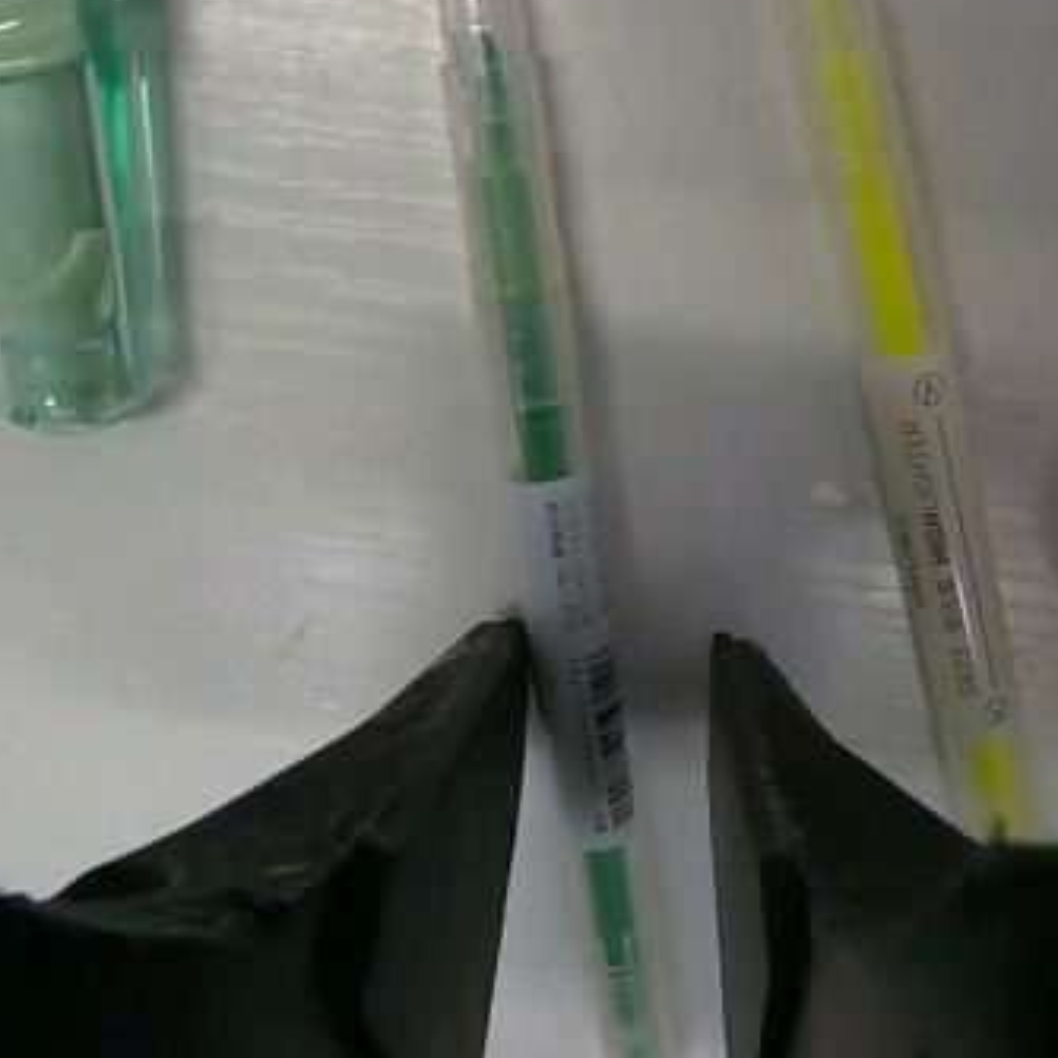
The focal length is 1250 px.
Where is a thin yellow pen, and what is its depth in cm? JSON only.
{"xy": [894, 286], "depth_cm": 12.9}
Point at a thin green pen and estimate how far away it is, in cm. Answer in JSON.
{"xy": [486, 77], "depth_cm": 12.6}
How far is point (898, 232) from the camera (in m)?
0.13
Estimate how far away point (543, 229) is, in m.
0.13
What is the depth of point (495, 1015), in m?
0.17
